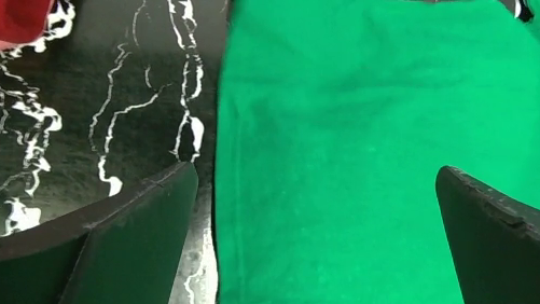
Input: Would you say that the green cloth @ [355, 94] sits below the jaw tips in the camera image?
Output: no
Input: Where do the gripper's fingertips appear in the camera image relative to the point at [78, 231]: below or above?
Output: above
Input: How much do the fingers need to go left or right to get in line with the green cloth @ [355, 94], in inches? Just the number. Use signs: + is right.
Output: 1.2
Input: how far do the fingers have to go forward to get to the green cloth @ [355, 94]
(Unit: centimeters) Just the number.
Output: 17.5
